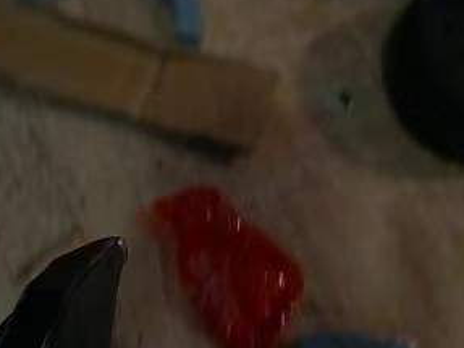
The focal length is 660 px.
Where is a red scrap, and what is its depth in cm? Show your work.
Pixel: (227, 282)
Endpoints: (193, 308), (298, 266)
Size in the image = √((298 − 193)² + (308 − 266)²) = 113 px
Real size ≈ 3.4 cm
Depth = focal length × real size ÷ size in the image = 660 × 3.4 ÷ 113 = 19.9 cm
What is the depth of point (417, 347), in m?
0.196
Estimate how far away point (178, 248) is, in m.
0.201
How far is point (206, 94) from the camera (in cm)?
22.0
